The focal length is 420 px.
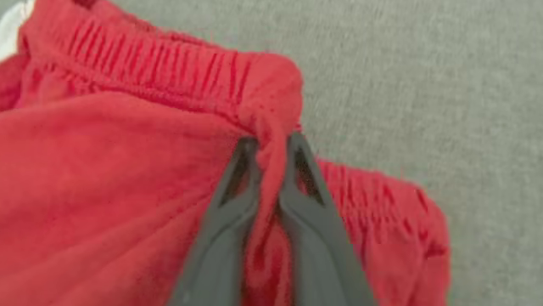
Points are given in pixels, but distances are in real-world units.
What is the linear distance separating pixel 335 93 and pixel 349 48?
17 mm

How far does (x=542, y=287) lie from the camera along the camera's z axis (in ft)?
0.310

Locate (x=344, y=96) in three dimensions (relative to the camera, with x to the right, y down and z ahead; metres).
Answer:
(0.020, -0.016, 0.118)

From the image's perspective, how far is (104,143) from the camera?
11.4 cm

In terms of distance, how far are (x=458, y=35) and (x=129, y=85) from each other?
0.332 feet

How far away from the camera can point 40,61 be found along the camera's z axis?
4.87 inches

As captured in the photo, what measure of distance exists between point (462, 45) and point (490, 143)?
0.109 feet

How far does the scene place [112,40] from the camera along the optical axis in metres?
0.122

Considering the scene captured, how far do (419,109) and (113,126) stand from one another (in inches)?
3.35

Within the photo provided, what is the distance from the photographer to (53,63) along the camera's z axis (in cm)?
12.3

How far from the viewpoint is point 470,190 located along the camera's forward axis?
0.104 meters

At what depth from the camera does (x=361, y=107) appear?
11.6 centimetres

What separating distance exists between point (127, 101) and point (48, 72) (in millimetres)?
30

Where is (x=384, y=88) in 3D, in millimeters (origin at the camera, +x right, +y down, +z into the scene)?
(32, -18, 119)

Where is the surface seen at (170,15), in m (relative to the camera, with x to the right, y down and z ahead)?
(-0.035, -0.047, 0.137)

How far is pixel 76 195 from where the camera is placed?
11.1 cm

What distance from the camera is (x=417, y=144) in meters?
0.110
